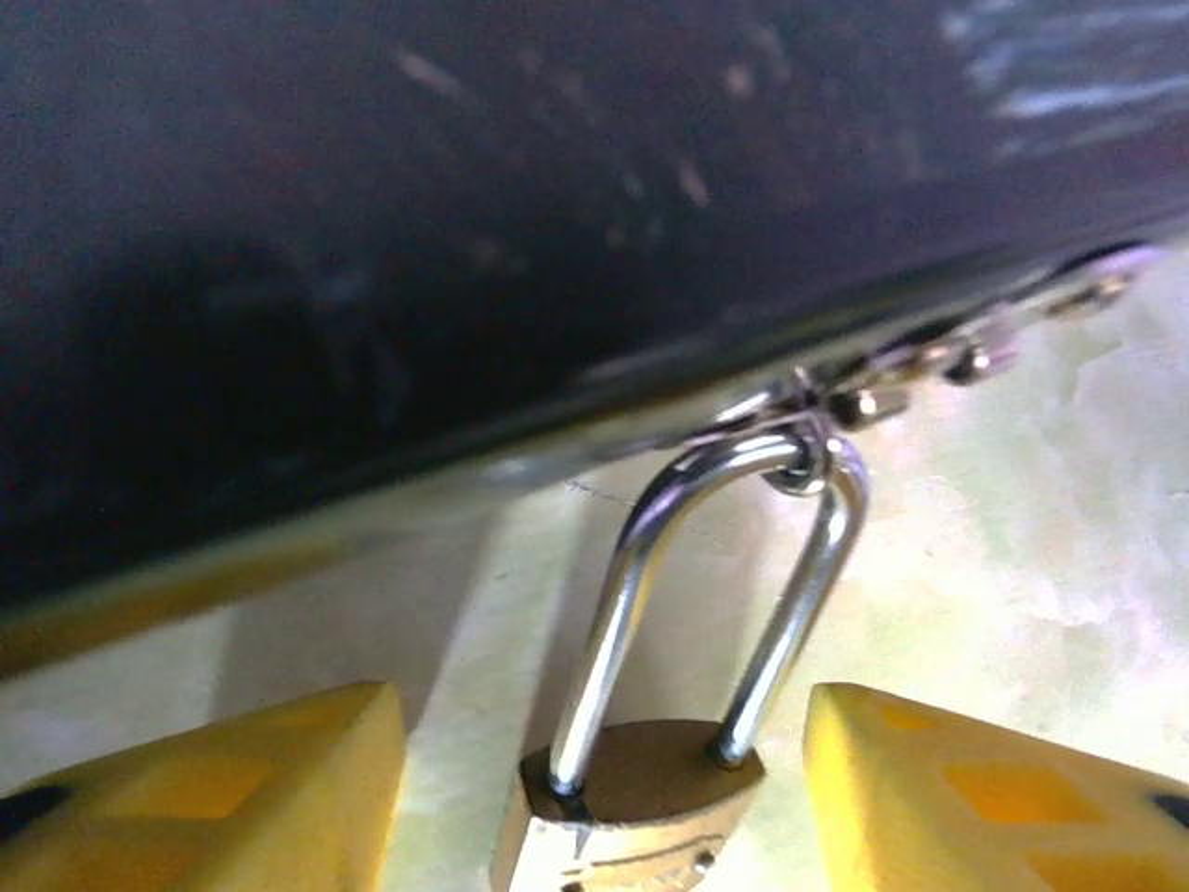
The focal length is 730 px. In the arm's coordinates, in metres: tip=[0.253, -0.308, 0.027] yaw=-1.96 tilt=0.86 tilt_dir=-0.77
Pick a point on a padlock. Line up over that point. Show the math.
Padlock: at (638, 809)
Where the gripper would land: (568, 670)
Gap right in the picture ≈ -0.001 m
Gap up in the picture ≈ -0.014 m
Picture right, in the arm's axes = (cos(yaw), sin(yaw)) = (cos(-1.96), sin(-1.96)) = (-0.379, -0.925)
Picture up, in the arm's axes = (-sin(yaw), cos(yaw)) = (0.925, -0.379)
Move = gap right × picture right + gap up × picture up = -0.001 × (-0.379, -0.925) + (-0.014) × (0.925, -0.379) = (-0.013, 0.006) m
Goal = tip + move = (0.253, -0.308) + (-0.013, 0.006) = (0.240, -0.302) m
Length of the move = √((-0.013)² + 0.006²) = 0.014 m
Lined up already (within 0.02 m)? 0.014 < 0.02, so yes
